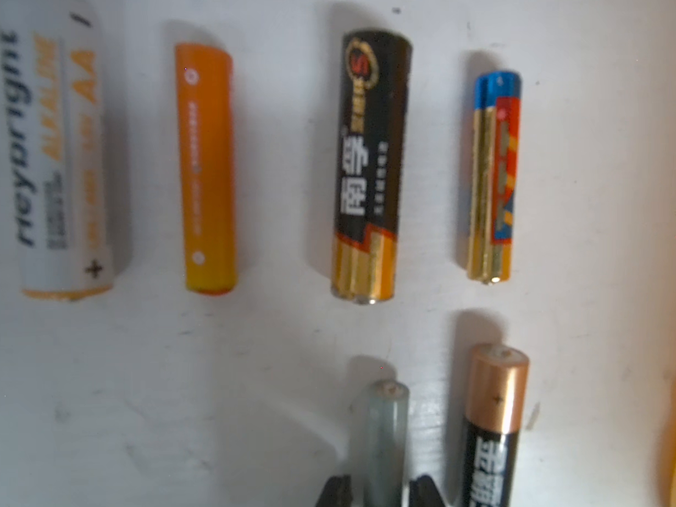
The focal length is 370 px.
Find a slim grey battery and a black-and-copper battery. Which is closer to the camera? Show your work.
Slim grey battery: pixel (385, 394), depth: about 8.9 cm
Black-and-copper battery: pixel (374, 85), depth: about 6.8 cm
Depths: 6.8 < 8.9
Closer: black-and-copper battery
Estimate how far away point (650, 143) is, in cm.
9.2
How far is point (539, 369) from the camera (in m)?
0.10
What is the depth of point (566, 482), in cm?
10.9
